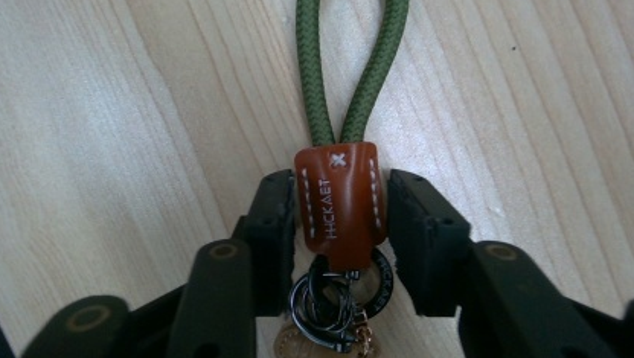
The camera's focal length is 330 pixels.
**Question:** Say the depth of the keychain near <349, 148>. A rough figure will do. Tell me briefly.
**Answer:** Roughly 8 cm from the viewpoint.

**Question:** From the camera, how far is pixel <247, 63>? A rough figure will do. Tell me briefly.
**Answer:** Around 11 cm.

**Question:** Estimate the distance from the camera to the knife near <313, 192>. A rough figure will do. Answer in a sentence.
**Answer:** The camera can't see the knife from here.

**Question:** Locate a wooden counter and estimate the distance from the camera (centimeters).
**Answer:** <105, 110>, 11 cm

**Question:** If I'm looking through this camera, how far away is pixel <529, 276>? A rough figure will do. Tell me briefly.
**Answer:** Roughly 6 cm from the viewpoint.

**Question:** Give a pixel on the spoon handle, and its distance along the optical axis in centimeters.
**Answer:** I can't answer that: there isn't a spoon handle in the photo.

